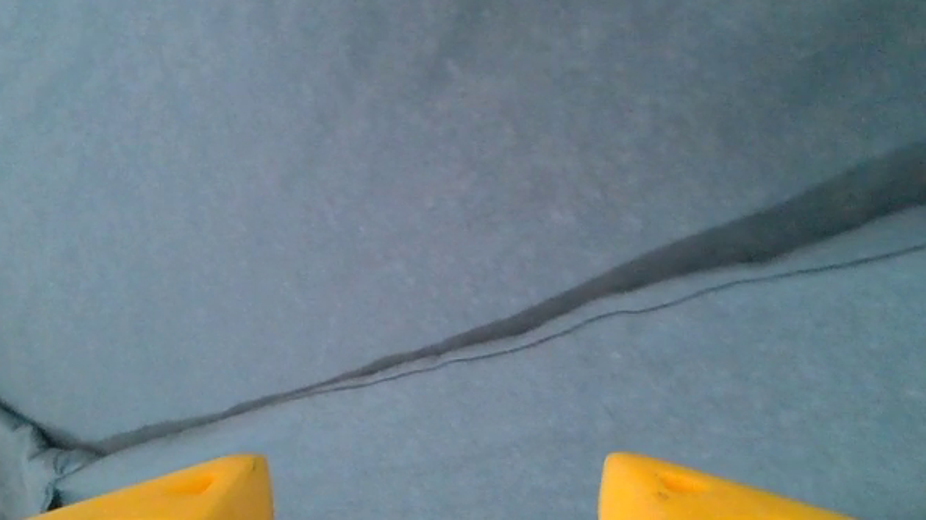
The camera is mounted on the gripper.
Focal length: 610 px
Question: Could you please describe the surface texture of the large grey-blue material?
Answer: Soft, matte and faintly mottled

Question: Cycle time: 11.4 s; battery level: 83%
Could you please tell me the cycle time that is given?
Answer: The cycle time is 11.4 s.

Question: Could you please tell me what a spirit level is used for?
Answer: A spirit level is used to check whether a surface is perfectly horizontal or vertical.

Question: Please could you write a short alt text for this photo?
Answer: Yellow gripper fingertips in front of creased grey-blue material.

Question: tcp to the point at (553, 320) along the approach axis, how far
In cm, please. Format: JSON
Answer: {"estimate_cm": 7.7}

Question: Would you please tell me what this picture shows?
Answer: The picture shows a close view of soft grey-blue material with a dark fold or gap running diagonally across it, and two yellow gripper fingertips at the bottom edge.

Question: How far do I need to slide sideways to line up with the point at (553, 320), in cm? Format: JSON Count right as positive.
Answer: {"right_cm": 3.3}

